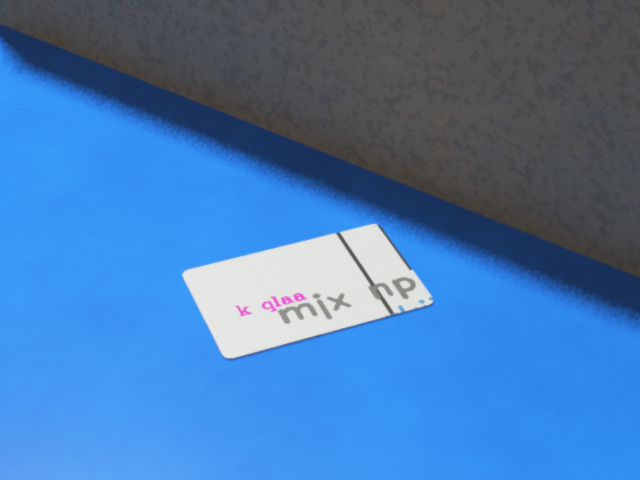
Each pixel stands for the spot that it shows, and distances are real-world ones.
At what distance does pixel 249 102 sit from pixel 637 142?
187 millimetres

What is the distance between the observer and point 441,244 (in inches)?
21.13

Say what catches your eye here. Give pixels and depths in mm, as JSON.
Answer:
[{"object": "card", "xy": [304, 290], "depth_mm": 512}]

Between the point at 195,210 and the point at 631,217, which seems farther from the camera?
the point at 195,210

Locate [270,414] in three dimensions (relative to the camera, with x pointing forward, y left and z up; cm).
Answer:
(46.1, 1.7, -6.1)

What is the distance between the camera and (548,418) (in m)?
0.461

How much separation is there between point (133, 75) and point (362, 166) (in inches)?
5.16

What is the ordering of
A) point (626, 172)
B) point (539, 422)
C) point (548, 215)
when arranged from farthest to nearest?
1. point (548, 215)
2. point (626, 172)
3. point (539, 422)

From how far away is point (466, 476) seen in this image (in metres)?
0.440

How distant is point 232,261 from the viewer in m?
0.525

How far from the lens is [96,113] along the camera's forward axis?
0.609 meters

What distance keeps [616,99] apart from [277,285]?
147 mm

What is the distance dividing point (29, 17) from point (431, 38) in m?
0.236

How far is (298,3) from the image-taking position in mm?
549

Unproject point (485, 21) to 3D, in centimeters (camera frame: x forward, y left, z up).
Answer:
(50.0, -6.3, 8.3)

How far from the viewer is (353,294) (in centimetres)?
51.0

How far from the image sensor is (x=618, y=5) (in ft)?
1.520
